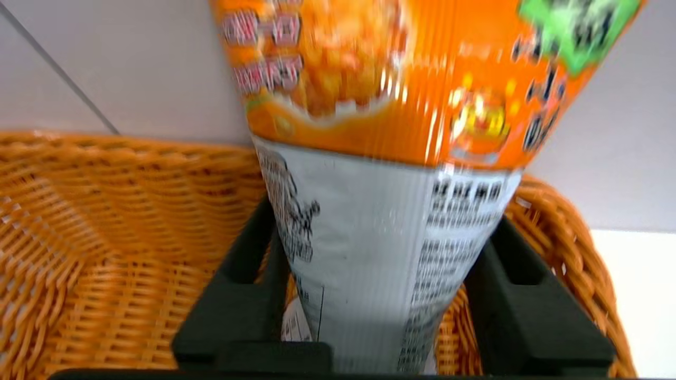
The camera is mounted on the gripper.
Operator: Estimate how far from the lens pixel <340, 181> is.
A: 0.08 metres
B: 0.05 metres
Robot: A
Operator: What is the depth value of pixel <580, 285>?
A: 0.04 metres
B: 0.13 metres
C: 0.25 metres
D: 0.07 metres
Robot: B
Operator: depth check: pixel <282, 149> beyond pixel <30, 163>?
A: No
B: Yes
Robot: A
Operator: Estimate the camera's range to pixel <334, 296>.
A: 0.06 metres
B: 0.09 metres
Robot: B
Operator: Can you measure pixel <580, 285> to pixel <30, 163>?
A: 0.05 metres
B: 0.24 metres
C: 0.14 metres
D: 0.08 metres
Robot: B
Operator: Compute the depth of pixel <244, 321> in camera coordinates.
A: 0.26 metres
B: 0.14 metres
C: 0.08 metres
Robot: C
Operator: How far off is pixel <244, 321> from pixel <282, 149>?
A: 0.04 metres
B: 0.02 metres
Robot: A
Operator: How far does pixel <340, 181> sit from pixel <334, 296>? A rough figure will do.
Robot: 0.03 metres.
